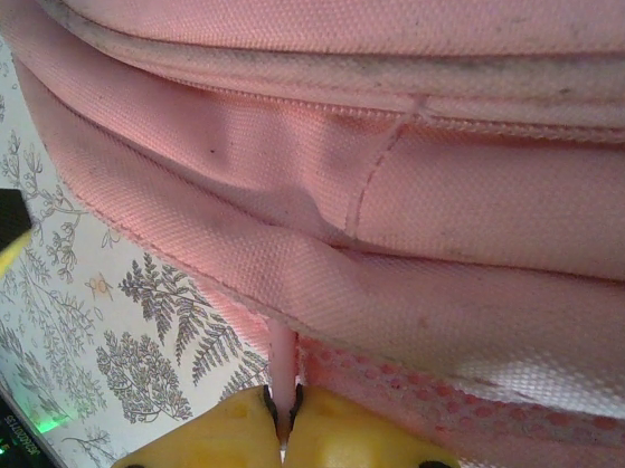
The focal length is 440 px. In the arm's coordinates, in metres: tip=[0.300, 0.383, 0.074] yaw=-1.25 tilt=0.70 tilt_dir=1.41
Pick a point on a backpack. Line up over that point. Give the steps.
Backpack: at (380, 165)
Spot straight below the gripper: (388, 336)
Error right in the picture ≈ 0.021 m
Error up in the picture ≈ 0.051 m
Picture right, in the arm's axes = (cos(yaw), sin(yaw)) = (cos(-1.25), sin(-1.25)) = (0.315, -0.949)
Picture up, in the arm's axes = (-sin(yaw), cos(yaw)) = (0.949, 0.315)
Move = error right * picture right + error up * picture up = 0.021 * (0.315, -0.949) + 0.051 * (0.949, 0.315) = (0.055, -0.004) m
Goal = tip + move = (0.300, 0.383) + (0.055, -0.004) = (0.355, 0.379) m
Distance to move = sqrt(0.055^2 + (-0.004)^2) = 0.055 m
Lined up already (within 0.02 m)? 0.055 >= 0.02, so no
